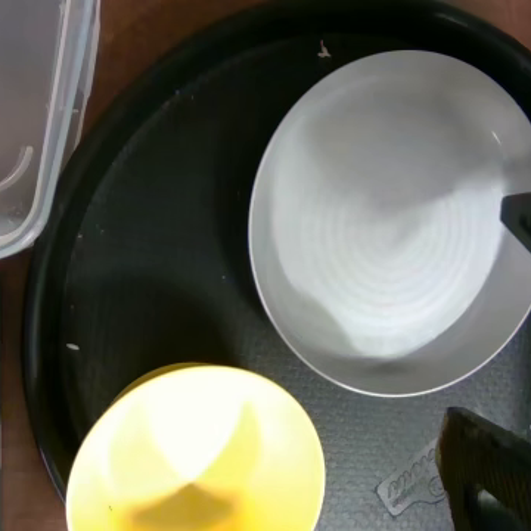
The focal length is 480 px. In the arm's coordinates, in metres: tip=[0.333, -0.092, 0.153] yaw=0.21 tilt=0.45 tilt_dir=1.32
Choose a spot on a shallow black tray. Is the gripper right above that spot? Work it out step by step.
Shallow black tray: pixel (143, 295)
Going straight down, the gripper lands at: (141, 313)
Error right in the picture ≈ 0.001 m
Error up in the picture ≈ 0.009 m
Picture right, in the arm's axes = (cos(yaw), sin(yaw)) = (cos(0.21), sin(0.21)) = (0.978, 0.208)
Picture up, in the arm's axes = (-sin(yaw), cos(yaw)) = (-0.208, 0.978)
Move = error right × picture right + error up × picture up = 0.001 × (0.978, 0.208) + 0.009 × (-0.208, 0.978) = (-0.001, 0.009) m
Goal = tip + move = (0.333, -0.092) + (-0.001, 0.009) = (0.332, -0.083) m
Length of the move = √((-0.001)² + 0.009²) = 0.009 m
Lined up (within 0.02 m)? 0.009 < 0.02, so yes
